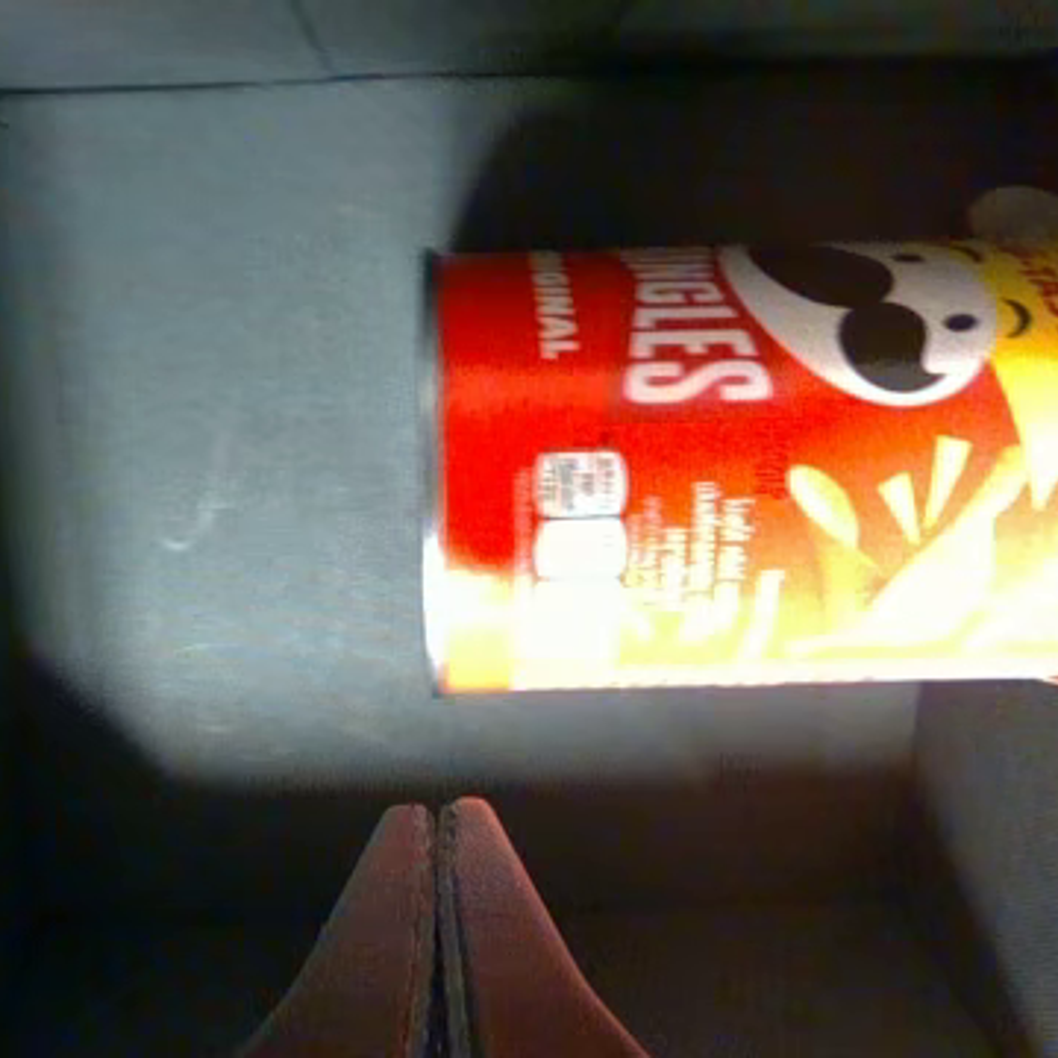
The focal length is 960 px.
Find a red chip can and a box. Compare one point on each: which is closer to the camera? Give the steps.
Red chip can: at (853, 459), depth ≈ 11.7 cm
Box: at (4, 248), depth ≈ 17.6 cm
Comparison: 11.7 < 17.6
Closer to the camera: red chip can
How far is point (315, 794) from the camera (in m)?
0.212
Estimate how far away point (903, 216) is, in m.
0.174
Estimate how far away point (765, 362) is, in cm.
11.8
